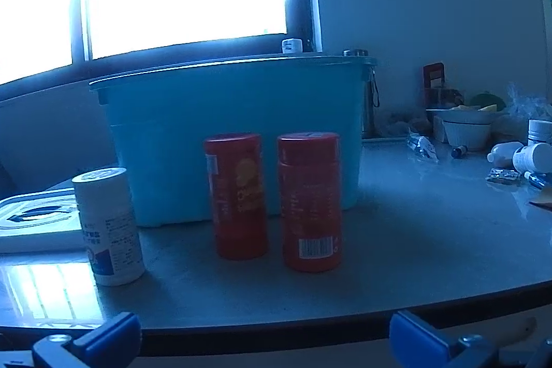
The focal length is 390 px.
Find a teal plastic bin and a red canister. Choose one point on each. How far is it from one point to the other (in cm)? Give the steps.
Teal plastic bin: pixel (161, 113), depth ≈ 37.6 cm
Red canister: pixel (307, 157), depth ≈ 27.7 cm
Difference across the image ≈ 15.2 cm
Depth difference = 37.6 - 27.7 = 9.9 cm
Straight-line distance = √(difference across the image² + depth difference²) = √(15.2² + 9.9²) = 18.1 cm
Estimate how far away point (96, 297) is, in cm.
28.4
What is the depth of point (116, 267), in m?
0.295
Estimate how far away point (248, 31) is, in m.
1.103
